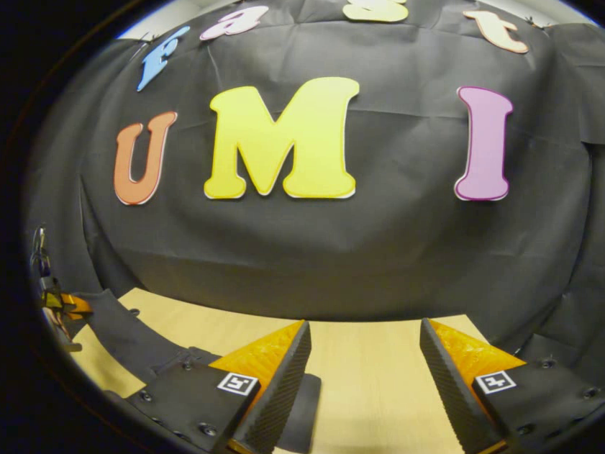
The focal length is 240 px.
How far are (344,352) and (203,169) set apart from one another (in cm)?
59.0

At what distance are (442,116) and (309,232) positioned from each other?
421 millimetres

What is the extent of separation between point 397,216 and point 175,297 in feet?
2.404

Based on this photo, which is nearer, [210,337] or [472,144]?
[472,144]

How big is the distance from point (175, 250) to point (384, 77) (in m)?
0.727

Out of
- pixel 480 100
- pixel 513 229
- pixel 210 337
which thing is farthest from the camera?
pixel 210 337

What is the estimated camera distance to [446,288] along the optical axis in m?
0.482

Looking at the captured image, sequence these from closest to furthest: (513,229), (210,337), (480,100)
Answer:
(480,100) → (513,229) → (210,337)

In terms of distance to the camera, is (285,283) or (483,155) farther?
(285,283)

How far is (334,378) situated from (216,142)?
0.642m

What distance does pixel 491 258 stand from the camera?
428 millimetres

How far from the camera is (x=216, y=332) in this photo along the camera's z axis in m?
0.534

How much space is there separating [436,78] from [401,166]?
28.4 cm

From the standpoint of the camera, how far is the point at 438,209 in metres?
0.429

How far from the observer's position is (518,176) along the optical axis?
356 millimetres

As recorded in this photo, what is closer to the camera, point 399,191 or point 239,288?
point 399,191

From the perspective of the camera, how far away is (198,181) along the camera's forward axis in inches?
21.28

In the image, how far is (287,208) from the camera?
50.6 centimetres

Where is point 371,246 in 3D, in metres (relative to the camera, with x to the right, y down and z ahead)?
(0.150, 0.049, 0.485)

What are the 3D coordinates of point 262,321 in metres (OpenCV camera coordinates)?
(-0.125, 0.290, 0.585)

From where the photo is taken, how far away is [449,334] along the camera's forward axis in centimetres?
9.4

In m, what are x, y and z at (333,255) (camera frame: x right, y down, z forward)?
(0.068, 0.073, 0.508)

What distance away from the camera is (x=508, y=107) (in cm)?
30.2
